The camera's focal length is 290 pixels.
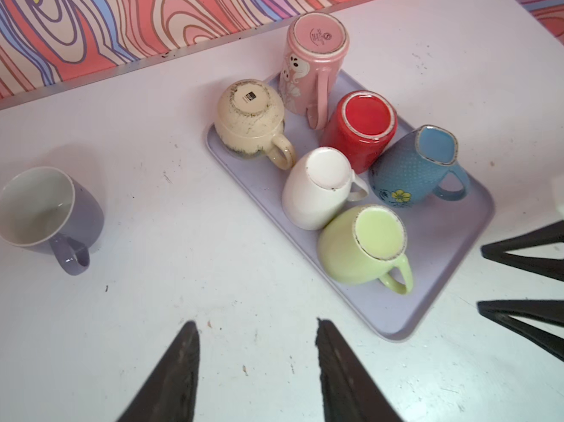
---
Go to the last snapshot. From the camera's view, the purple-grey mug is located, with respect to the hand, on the left.
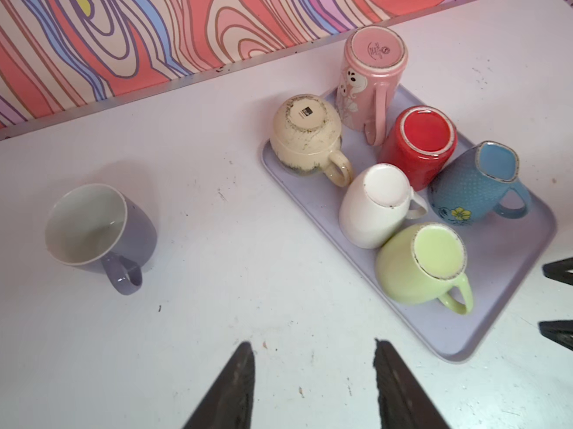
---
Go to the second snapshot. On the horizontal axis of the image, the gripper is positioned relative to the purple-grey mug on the right.
